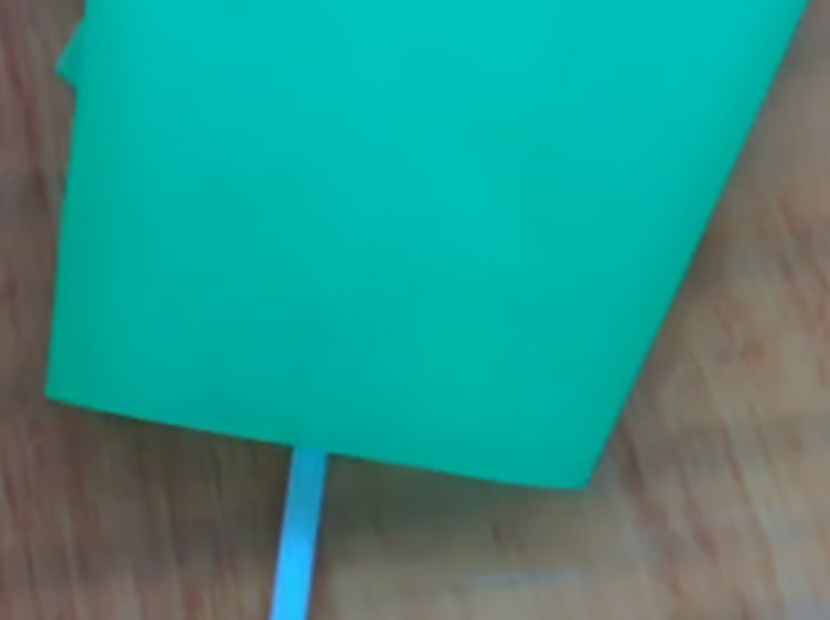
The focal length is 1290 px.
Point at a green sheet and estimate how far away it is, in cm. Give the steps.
Location: (423, 76)
Edges: (73, 148), (722, 184)
Size in the image = √((722 − 73)² + (184 − 148)²) = 650 px
True size ≈ 13.0 cm
Depth = focal length × true size ÷ size in the image = 1290 × 13.0 ÷ 650 = 25.8 cm
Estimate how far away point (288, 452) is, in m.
0.285
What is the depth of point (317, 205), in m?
0.257
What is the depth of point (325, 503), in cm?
28.6
